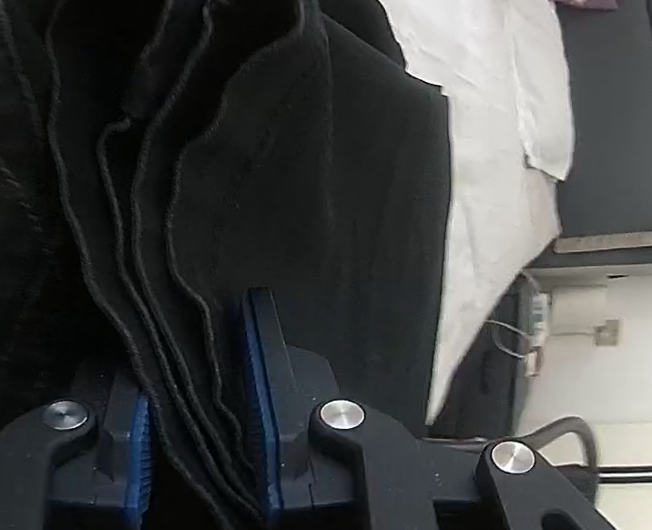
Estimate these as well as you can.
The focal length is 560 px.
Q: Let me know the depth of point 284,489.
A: approx. 7.4 centimetres
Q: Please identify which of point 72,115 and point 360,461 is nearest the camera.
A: point 360,461
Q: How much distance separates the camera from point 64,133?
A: approx. 10.0 centimetres
